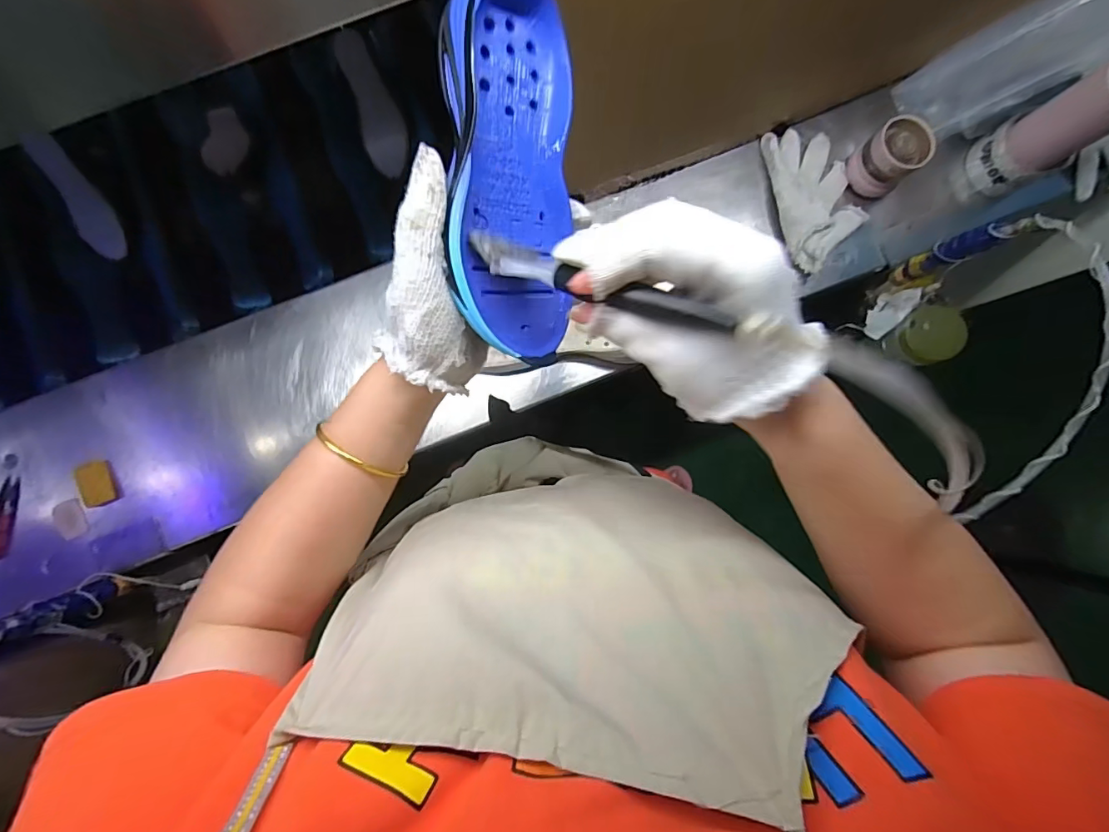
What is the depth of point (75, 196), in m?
0.638
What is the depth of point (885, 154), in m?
0.578
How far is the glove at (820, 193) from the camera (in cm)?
62.9
